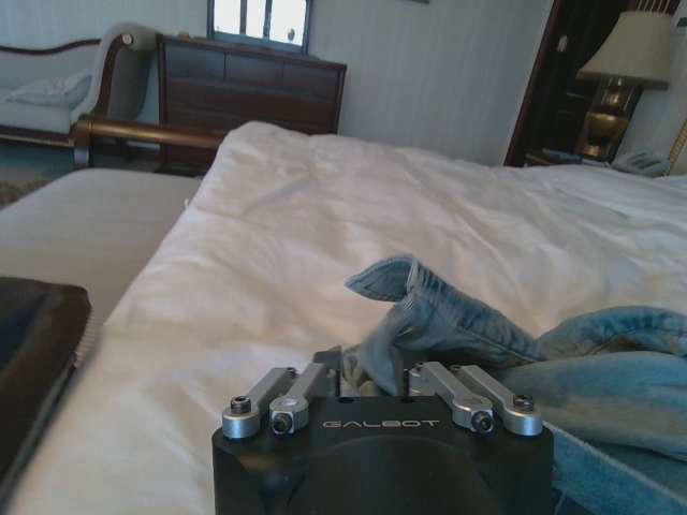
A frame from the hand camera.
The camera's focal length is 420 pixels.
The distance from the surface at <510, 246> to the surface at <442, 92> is 307.6 centimetres.
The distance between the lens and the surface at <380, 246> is 55.4 centimetres.
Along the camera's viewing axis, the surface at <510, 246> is 66.7 centimetres out.
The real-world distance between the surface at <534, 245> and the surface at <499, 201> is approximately 35.5 centimetres.
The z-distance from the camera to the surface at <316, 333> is 37.6 centimetres.
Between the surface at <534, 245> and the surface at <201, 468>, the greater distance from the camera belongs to the surface at <534, 245>.
